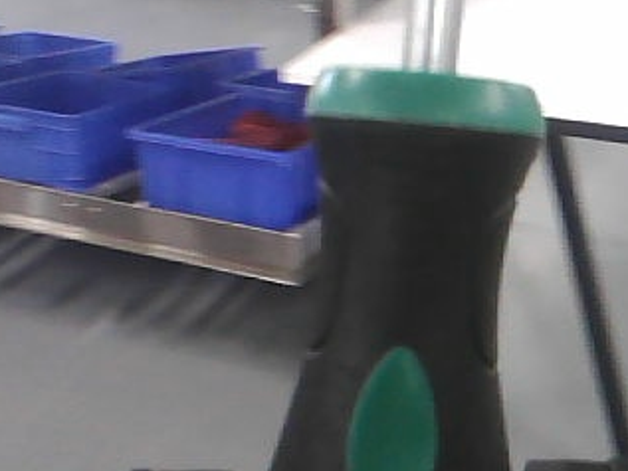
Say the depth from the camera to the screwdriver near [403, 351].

10.5 centimeters.

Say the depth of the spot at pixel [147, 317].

224.5 centimeters.

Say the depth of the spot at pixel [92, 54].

278.2 centimeters.

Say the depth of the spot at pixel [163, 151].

187.9 centimeters.

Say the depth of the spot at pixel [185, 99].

231.6 centimeters.

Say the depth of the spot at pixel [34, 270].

245.6 centimeters.

